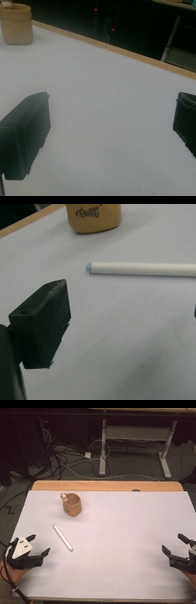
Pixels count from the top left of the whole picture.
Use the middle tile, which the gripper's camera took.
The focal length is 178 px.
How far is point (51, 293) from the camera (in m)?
0.086
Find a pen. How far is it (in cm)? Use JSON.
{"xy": [158, 269], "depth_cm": 18.0}
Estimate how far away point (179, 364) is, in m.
0.128
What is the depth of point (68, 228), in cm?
28.8
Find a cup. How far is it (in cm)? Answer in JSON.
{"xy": [92, 217], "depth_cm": 24.3}
